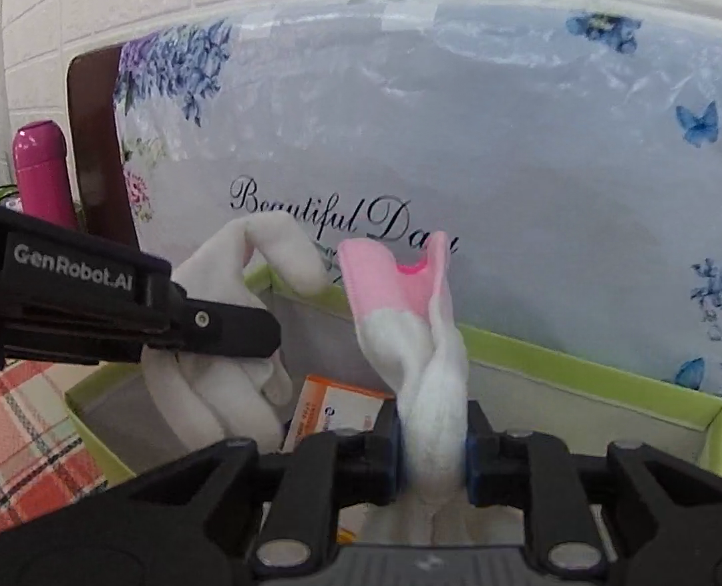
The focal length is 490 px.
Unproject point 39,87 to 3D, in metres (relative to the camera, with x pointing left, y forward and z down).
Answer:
(0.473, 0.561, -0.287)

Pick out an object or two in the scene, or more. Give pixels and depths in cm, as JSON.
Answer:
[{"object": "large floral cushion", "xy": [493, 159], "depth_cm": 21.8}, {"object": "light green open box", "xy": [593, 376], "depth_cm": 21.3}]

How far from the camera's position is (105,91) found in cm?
40.9

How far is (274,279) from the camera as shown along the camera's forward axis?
1.058ft

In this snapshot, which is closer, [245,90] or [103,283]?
[103,283]

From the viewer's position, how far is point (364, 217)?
27.7 centimetres

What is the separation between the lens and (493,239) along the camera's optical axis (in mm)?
234

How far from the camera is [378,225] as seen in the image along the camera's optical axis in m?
0.273

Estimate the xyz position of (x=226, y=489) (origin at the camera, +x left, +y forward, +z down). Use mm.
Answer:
(22, 74, 31)

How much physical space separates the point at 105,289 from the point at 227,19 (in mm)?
257

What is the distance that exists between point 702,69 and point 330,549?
20.4cm

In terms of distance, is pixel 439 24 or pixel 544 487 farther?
pixel 439 24

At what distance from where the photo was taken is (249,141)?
30.6 centimetres

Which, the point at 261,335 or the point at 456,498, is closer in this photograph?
the point at 456,498

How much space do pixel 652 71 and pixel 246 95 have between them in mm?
233

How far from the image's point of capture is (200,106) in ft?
1.057

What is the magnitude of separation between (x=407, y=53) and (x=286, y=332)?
0.628 ft

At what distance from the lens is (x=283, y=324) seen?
32.8 cm
